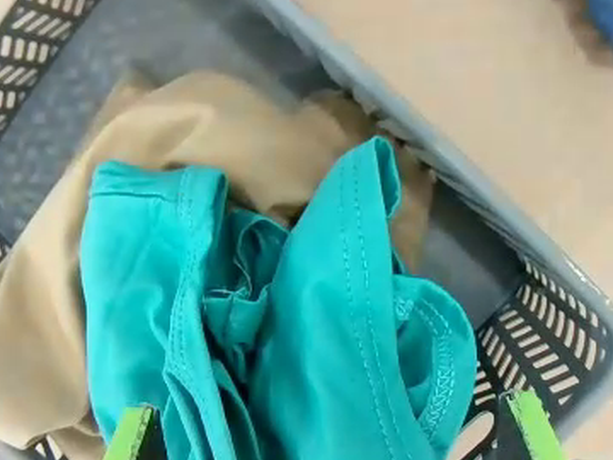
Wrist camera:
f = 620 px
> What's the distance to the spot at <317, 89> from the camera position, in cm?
Roughly 31.4 centimeters from the viewpoint.
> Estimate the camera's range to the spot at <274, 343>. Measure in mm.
The depth is 203 millimeters.
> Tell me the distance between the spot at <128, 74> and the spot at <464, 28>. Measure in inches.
Roughly 7.2 inches.
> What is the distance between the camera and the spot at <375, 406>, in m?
Roughly 0.189 meters.
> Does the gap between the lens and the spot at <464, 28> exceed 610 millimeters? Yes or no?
No
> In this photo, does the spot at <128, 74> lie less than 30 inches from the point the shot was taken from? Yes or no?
Yes
